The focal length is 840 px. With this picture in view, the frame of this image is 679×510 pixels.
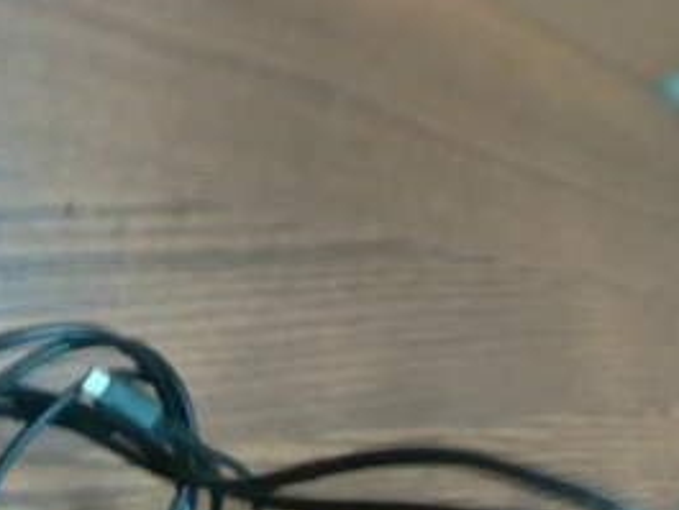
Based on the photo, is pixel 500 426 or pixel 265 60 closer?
pixel 265 60

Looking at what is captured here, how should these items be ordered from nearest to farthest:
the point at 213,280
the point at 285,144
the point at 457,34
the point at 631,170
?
the point at 213,280 < the point at 285,144 < the point at 457,34 < the point at 631,170

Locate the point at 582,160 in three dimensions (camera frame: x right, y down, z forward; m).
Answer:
(0.229, -0.089, 0.780)

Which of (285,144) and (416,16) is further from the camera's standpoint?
(416,16)

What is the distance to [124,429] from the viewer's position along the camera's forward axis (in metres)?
0.339

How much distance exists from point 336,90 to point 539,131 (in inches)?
10.26

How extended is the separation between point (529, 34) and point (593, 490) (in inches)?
16.34

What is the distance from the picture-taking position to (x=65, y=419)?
13.23 inches

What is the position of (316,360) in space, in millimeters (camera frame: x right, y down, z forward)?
(-12, 57, 451)

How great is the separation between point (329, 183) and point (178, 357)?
16.3 cm

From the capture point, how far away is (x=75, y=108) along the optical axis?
0.390m

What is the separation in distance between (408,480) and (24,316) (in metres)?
0.239

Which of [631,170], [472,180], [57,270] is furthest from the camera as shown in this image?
[631,170]

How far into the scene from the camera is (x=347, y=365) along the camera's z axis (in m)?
0.468

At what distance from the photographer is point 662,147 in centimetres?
95.0

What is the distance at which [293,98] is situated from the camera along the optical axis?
19.87 inches

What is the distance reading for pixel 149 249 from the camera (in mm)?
395

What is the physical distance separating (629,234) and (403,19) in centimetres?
33.4

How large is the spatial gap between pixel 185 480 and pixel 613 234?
0.547 metres

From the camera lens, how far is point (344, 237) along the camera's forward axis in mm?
500

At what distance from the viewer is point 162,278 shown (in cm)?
39.6

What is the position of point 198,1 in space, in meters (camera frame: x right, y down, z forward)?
(-0.079, -0.142, 0.471)

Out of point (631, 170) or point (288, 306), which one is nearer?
point (288, 306)
